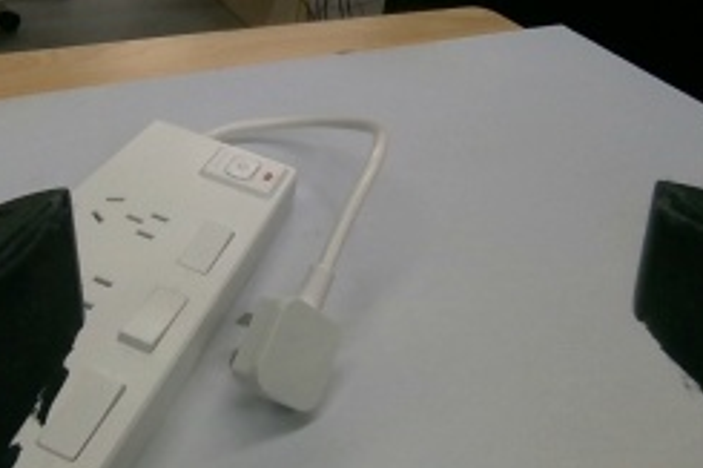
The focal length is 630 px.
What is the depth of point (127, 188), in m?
0.29
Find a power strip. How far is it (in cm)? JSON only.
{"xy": [179, 208], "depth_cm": 28.6}
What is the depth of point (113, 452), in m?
0.19
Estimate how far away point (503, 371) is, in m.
0.27
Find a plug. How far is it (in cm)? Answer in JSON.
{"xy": [282, 363], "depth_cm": 22.3}
